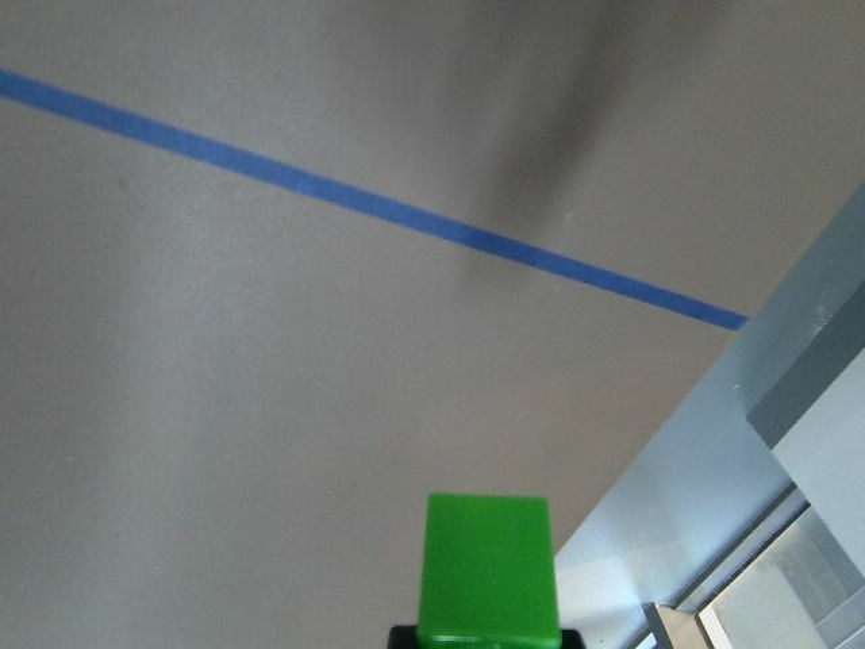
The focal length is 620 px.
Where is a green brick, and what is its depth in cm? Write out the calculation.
Location: (488, 591)
Edges: (423, 571), (553, 571)
Size in the image = 553 - 423 = 130 px
Actual size ≈ 3.0 cm
Distance = focal length × actual size / size in the image = 620 × 3.0 / 130 = 14.3 cm
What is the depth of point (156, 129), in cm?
24.0
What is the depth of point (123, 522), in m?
0.364
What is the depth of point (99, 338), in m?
0.290
